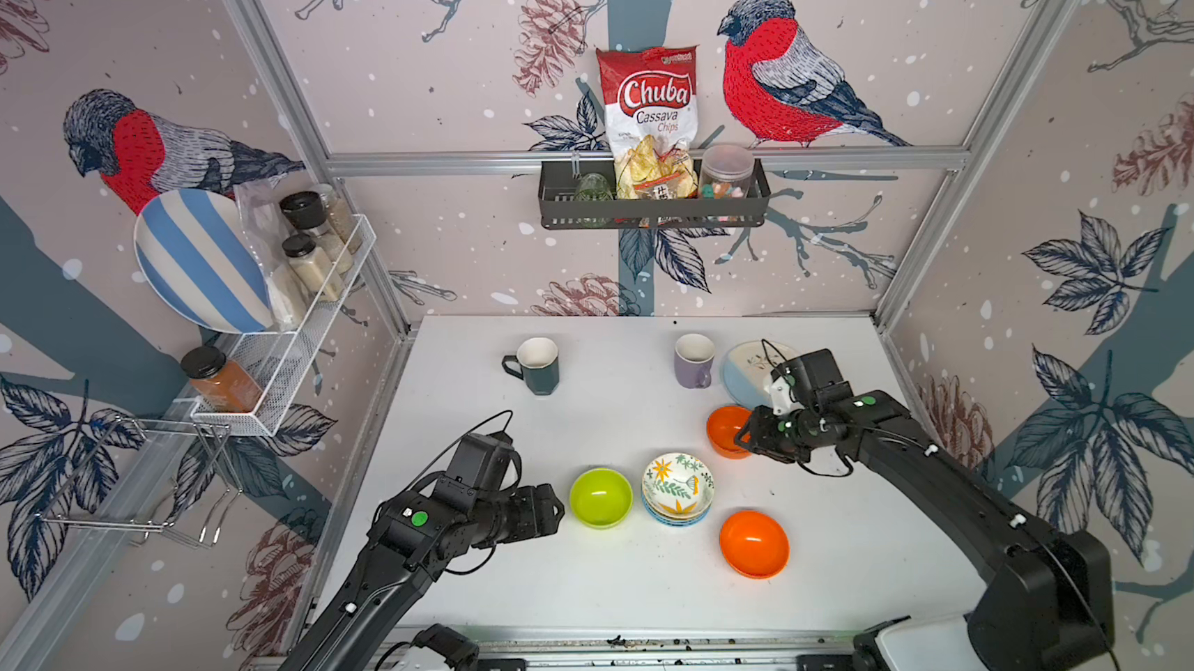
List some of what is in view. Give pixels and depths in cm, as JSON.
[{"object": "blue yellow patterned bowl", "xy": [672, 522], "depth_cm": 84.2}, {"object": "yellow flower patterned bowl", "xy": [676, 486], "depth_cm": 90.1}, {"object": "lavender mug", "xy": [694, 352], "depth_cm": 110.7}, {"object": "clear lidded jar", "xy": [725, 170], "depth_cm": 82.9}, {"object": "green item in basket", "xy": [592, 187], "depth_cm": 94.6}, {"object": "dark green mug", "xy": [537, 359], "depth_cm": 106.8}]
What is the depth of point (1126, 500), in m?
0.687
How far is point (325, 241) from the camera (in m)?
0.847
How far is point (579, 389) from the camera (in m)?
1.105
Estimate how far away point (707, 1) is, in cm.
79.0
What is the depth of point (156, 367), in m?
0.643
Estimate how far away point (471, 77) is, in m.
0.865
